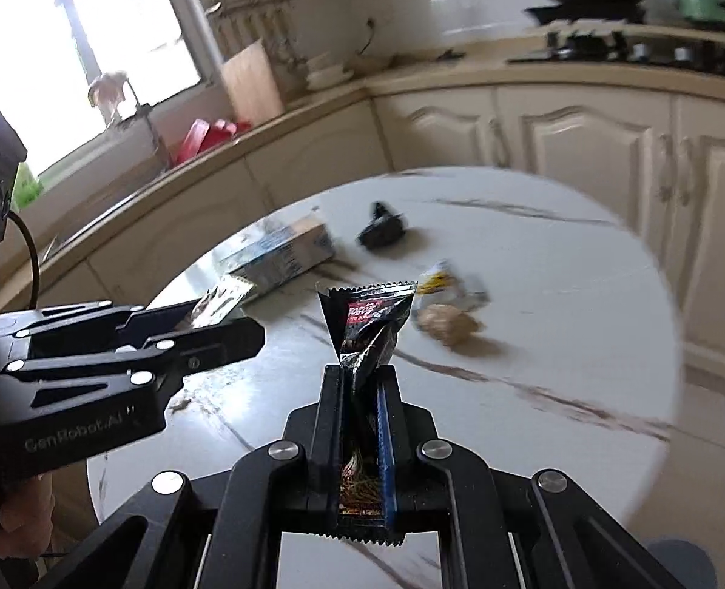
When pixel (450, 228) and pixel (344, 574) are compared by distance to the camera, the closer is pixel (344, 574).
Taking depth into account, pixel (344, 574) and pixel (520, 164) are 0.881 meters apart.
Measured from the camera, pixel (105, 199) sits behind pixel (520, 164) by 0.211 meters.
